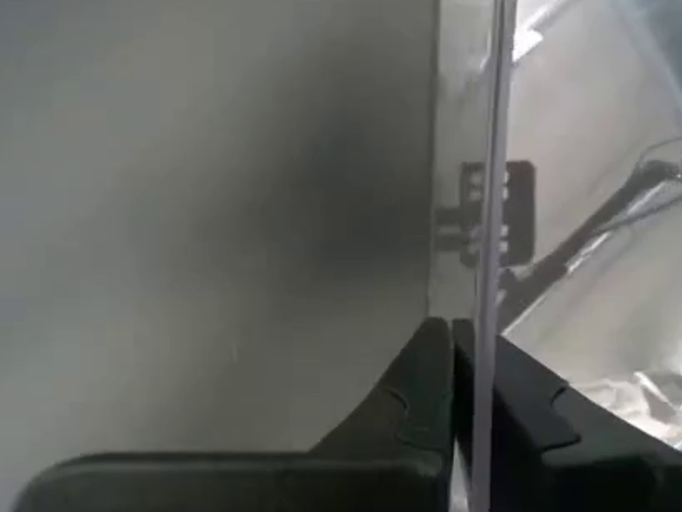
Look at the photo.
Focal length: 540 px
(1) How far does pixel <94, 389> lie from the point of view of this shot? No need to be exact.
Solution: From the viewpoint of this photo, pixel <94, 389> is 7in away.
(2) How far does pixel <387, 184> lie from the point of view of this shot? No need to be exact.
Solution: Pixel <387, 184> appears at a camera distance of 6in.
(3) At what distance from the camera does pixel <204, 257> appear? No need to be exact.
Solution: The distance between the lens and pixel <204, 257> is 6in.
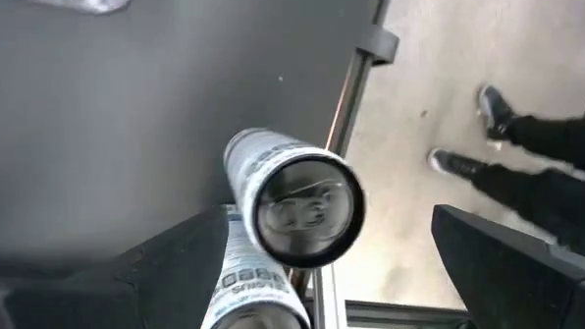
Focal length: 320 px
(4) How far does pixel <116, 65> lie from the point of view of this shot? No need to be exact.
Solution: From the viewpoint of this photo, pixel <116, 65> is 10in away.
(5) How far does pixel <109, 48> lie from the point of view of this shot? No need to be exact.
Solution: Pixel <109, 48> appears at a camera distance of 10in.
(6) At what distance from the camera does pixel <509, 20> appear? No need to be exact.
Solution: The distance between the lens and pixel <509, 20> is 34in.
